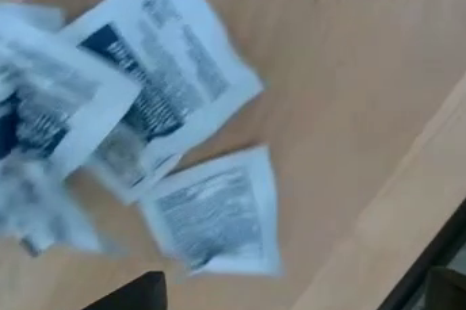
Measured across, the small white packet near (209, 209) comes to 4.6 centimeters.
